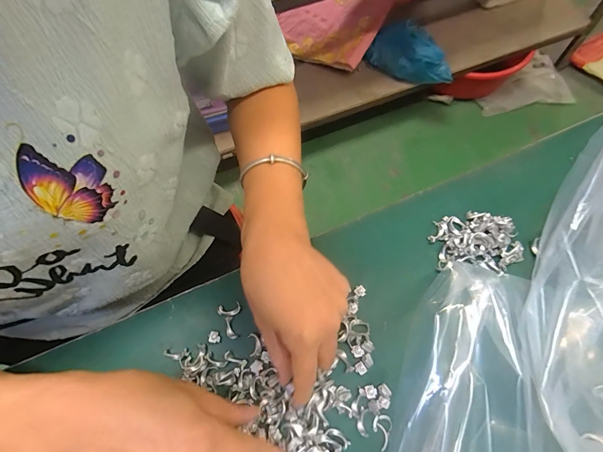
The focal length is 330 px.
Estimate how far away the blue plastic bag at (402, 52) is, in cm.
103.2
